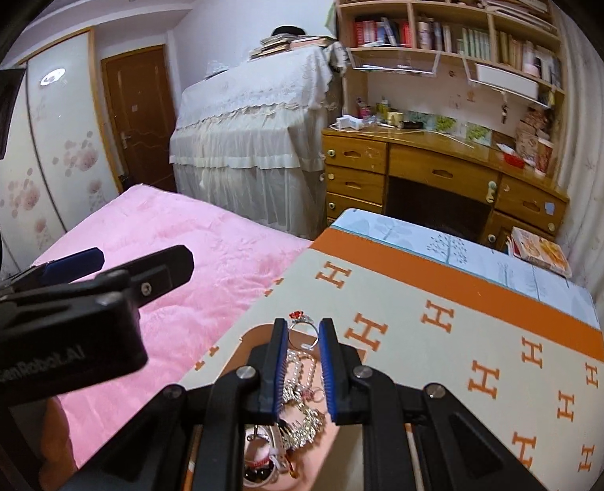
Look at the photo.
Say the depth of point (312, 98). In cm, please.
109.8 cm.
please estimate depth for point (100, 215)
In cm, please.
117.4 cm.
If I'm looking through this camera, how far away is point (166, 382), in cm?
35.6 cm.
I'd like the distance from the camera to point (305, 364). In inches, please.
10.1 in.
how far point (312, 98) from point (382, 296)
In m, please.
1.141 m.
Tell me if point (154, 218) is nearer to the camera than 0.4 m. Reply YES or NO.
NO.
